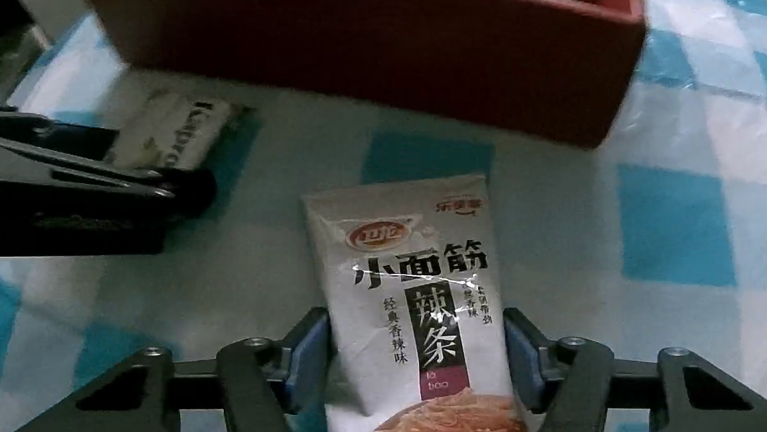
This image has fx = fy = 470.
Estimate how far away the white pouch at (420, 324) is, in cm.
13.1
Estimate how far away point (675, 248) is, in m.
0.17
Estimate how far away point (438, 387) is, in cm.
11.8
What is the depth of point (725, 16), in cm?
25.6
